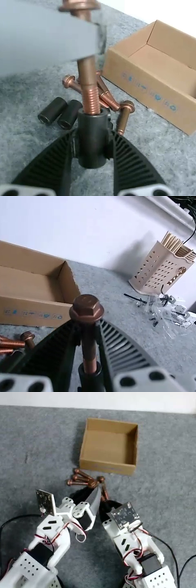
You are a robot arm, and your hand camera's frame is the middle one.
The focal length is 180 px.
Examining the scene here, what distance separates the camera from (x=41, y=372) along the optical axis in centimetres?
8.3

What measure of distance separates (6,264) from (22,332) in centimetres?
15.5

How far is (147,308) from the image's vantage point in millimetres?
508

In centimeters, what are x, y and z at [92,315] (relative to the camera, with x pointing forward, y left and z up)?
(10.8, 0.3, -1.3)

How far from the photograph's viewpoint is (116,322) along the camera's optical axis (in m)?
0.396

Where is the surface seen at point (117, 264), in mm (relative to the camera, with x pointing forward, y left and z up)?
(629, -66, 102)

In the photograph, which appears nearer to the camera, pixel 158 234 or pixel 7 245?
pixel 7 245

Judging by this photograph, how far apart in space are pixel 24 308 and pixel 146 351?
253mm

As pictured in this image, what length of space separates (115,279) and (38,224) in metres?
0.274

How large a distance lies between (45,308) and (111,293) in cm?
26.1

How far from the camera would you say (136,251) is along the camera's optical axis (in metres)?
0.630

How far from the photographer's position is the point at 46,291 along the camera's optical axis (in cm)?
35.3

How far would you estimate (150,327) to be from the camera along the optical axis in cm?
45.8

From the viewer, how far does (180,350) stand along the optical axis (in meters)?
0.444

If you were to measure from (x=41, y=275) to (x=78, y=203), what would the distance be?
0.190 m

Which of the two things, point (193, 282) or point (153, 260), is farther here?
point (193, 282)

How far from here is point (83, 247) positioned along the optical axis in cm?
52.1

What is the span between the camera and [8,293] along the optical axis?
0.298m

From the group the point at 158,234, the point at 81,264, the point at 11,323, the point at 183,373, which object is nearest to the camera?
the point at 11,323

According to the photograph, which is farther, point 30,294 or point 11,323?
point 30,294

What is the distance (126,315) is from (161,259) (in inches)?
8.18

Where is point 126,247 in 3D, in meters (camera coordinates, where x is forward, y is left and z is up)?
(0.595, -0.090, 0.149)

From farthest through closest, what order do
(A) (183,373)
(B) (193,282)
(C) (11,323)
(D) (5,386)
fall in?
(B) (193,282) > (A) (183,373) > (C) (11,323) > (D) (5,386)
